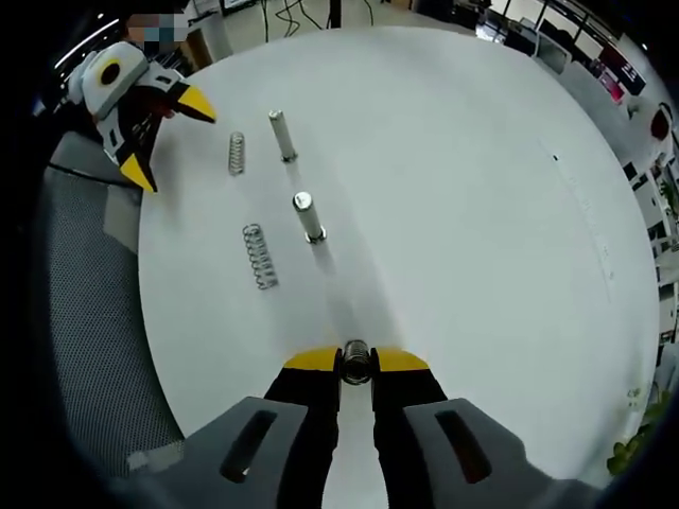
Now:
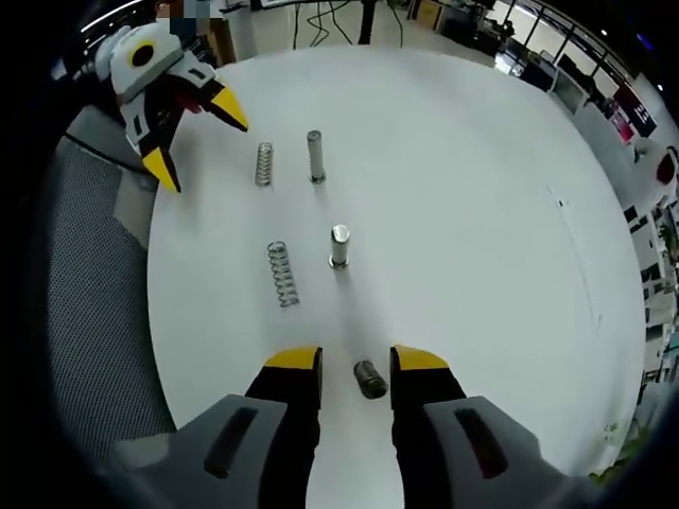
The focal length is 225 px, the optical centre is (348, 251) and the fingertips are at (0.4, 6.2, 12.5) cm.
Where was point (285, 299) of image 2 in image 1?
[263, 281]
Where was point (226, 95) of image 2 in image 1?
[193, 94]
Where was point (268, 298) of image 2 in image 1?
[247, 282]
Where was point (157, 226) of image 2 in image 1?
[144, 231]
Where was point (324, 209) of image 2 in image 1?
[296, 186]
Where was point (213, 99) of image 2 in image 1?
[180, 98]
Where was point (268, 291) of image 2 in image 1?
[247, 275]
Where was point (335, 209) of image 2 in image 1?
[309, 185]
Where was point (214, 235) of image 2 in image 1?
[195, 230]
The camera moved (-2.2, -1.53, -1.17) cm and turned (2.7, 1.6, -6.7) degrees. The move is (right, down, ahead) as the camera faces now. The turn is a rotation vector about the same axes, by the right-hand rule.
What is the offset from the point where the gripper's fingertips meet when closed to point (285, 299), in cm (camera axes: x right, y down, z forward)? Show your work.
Match in image 1: (263, 281)
Lens distortion: small
Without the rotation = (263, 281) rotated by (-2.7, -1.6, 6.7) degrees = (252, 282)
Shift in x = 252 - 285 = -33 px
Pixels from centre = 252 - 348 = -96 px
Depth = (focal length × move right - pixels from centre × move ahead) / shift = (225 × (-2.2) - (-96) × (-1.17)) / (-33) = (-495 - 112.32) / (-33) = -607.32 / (-33) = 18.4 cm
Right of the camera ≈ -5.3 cm
Down from the camera ≈ 4.1 cm
From the fingertips = (right, down, depth) - fingertips = (-5.3, 4.1, 18.4) - (0.4, 6.2, 12.5) = (-5.7, -2.1, 5.9) cm
Between the fingers? no
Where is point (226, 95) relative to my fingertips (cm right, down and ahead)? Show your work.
Match in image 1: (193, 94)
Lens distortion: too large to triangulate
Estimated depth ≈ 14.5 cm
Right of the camera ≈ -11.0 cm
Down from the camera ≈ -14.1 cm
From the fingertips = (right, down, depth) - fingertips = (-11.0, -14.1, 14.5) - (0.4, 6.2, 12.5) = (-11.4, -20.3, 2.0) cm
Between the fingers? no
